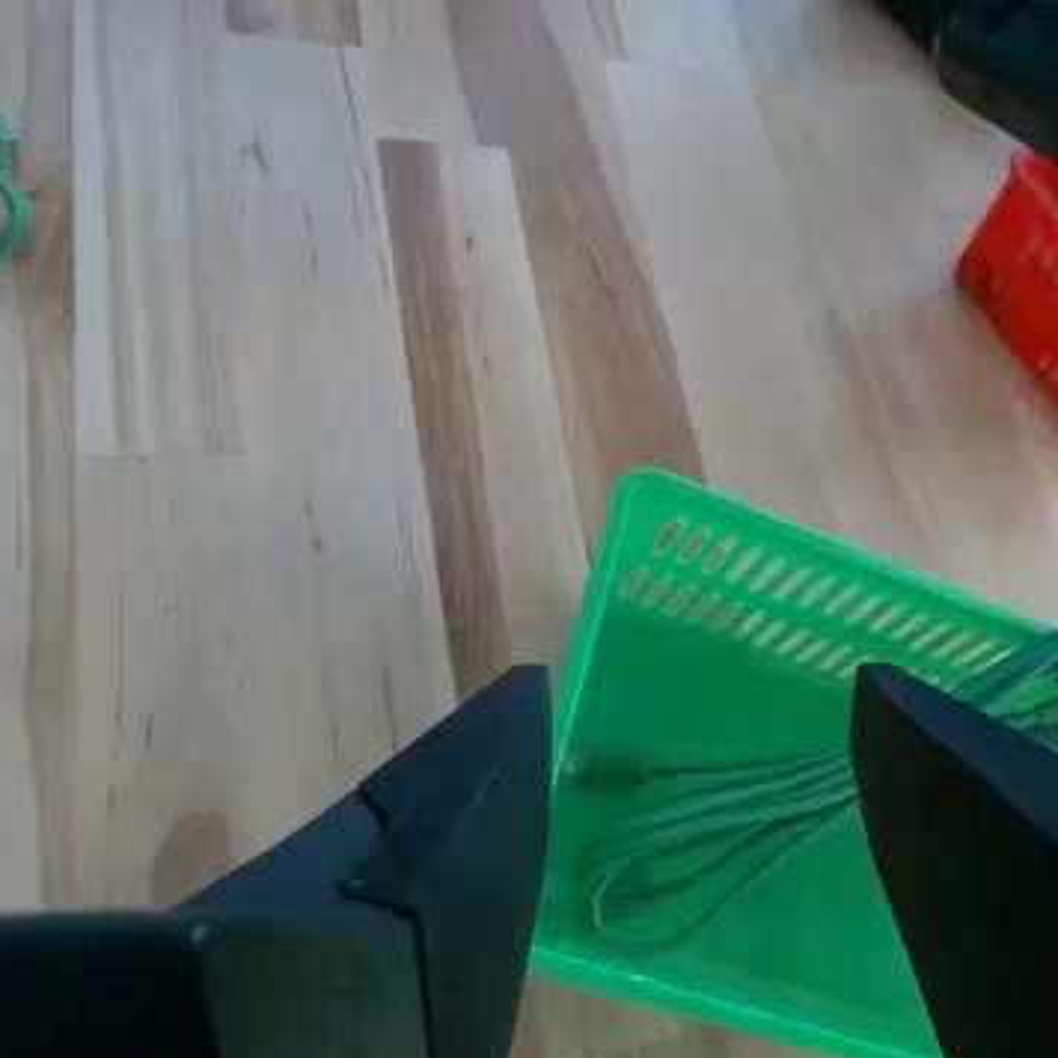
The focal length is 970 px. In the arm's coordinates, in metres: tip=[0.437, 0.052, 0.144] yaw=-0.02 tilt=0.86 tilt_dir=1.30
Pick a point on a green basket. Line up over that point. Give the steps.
Green basket: pixel (741, 613)
Spot straight below the gripper: (499, 870)
Offset right in the image ≈ 0.059 m
Offset up in the image ≈ 0.067 m
Image right, in the arm's axes = (cos(yaw), sin(yaw)) = (cos(-0.02), sin(-0.02)) = (1.000, -0.020)
Image up, in the arm's axes = (-sin(yaw), cos(yaw)) = (0.020, 1.000)
Move = offset right * image right + offset up * image up = 0.059 * (1.000, -0.020) + 0.067 * (0.020, 1.000) = (0.060, 0.066) m
Target = tip + move = (0.437, 0.052) + (0.060, 0.066) = (0.497, 0.118) m
Length of the move = sqrt(0.060^2 + 0.066^2) = 0.089 m
Already lined up (within 0.02 m)? 0.089 >= 0.02, so no
